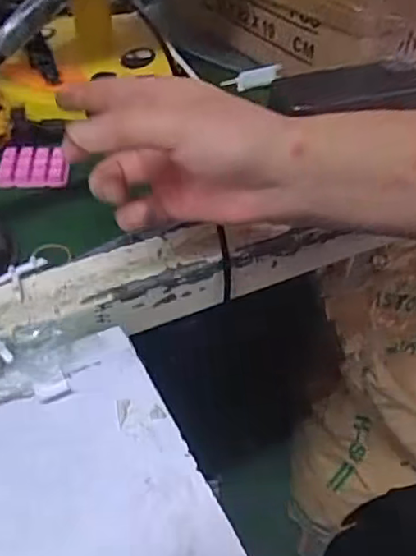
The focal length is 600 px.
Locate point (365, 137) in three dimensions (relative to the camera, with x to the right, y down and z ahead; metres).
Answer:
(0.085, -0.076, 0.348)

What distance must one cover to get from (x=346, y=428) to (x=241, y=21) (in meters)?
0.62

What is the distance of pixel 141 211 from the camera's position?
14.12 inches

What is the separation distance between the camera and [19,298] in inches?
15.44

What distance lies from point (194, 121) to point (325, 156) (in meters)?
0.07

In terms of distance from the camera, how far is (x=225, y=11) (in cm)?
65.8

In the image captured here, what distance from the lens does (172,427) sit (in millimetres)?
347

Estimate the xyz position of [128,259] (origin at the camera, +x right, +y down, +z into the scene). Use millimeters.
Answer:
(-57, -12, 431)

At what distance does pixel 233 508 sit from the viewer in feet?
3.35

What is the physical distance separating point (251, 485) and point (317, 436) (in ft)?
0.51

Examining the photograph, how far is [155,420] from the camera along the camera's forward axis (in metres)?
0.35

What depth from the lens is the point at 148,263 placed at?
1.404ft

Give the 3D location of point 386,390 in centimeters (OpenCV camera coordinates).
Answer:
(21.9, 14.0, 75.2)

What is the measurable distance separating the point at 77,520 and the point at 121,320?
152 millimetres

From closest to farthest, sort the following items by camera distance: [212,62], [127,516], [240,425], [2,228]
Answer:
1. [127,516]
2. [2,228]
3. [212,62]
4. [240,425]

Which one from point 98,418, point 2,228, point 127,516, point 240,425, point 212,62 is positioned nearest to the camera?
point 127,516

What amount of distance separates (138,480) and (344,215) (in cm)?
18.7

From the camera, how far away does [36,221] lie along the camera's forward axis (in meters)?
0.47

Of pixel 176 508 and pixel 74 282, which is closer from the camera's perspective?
pixel 176 508

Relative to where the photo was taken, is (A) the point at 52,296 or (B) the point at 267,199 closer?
(B) the point at 267,199

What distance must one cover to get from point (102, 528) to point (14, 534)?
0.153 feet

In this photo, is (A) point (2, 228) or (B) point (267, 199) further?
(A) point (2, 228)

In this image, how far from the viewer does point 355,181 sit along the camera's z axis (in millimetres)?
342
